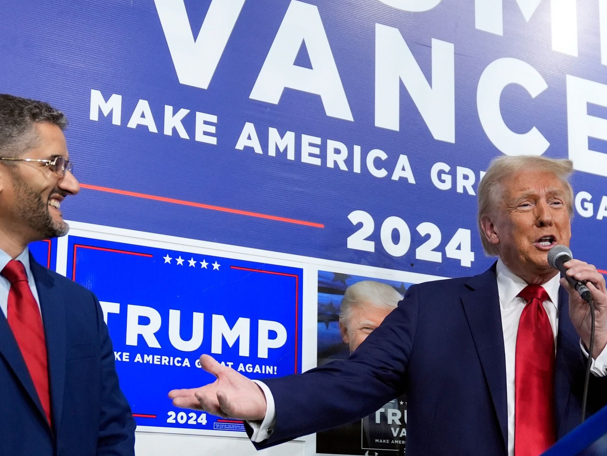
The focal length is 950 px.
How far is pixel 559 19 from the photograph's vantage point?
3627 mm

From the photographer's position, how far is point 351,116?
3.07m

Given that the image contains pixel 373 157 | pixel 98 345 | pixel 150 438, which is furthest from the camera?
pixel 373 157

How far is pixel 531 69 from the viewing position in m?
3.49

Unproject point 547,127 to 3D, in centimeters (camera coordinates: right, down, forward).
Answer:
(89, -36, 346)

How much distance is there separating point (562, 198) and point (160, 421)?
121 cm

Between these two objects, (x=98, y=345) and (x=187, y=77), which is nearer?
(x=98, y=345)

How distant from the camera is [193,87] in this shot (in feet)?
9.21

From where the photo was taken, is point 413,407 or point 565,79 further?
point 565,79

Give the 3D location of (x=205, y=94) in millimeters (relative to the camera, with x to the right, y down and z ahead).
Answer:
(-286, -389, 2824)

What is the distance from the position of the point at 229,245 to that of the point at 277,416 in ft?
3.18

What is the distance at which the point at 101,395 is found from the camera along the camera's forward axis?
2.01m

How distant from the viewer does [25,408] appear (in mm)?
1791

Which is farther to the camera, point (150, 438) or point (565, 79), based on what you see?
point (565, 79)

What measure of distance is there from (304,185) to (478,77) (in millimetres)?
860

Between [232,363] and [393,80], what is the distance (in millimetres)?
1131

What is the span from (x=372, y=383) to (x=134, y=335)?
75 cm

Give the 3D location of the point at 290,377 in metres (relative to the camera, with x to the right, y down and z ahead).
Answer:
(-0.03, 0.31, 1.96)

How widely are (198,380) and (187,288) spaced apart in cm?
26

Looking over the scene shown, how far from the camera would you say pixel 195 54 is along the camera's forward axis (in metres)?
2.83

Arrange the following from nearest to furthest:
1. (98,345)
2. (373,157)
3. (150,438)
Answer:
(98,345), (150,438), (373,157)

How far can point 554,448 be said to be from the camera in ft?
4.10

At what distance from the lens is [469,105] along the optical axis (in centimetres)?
332
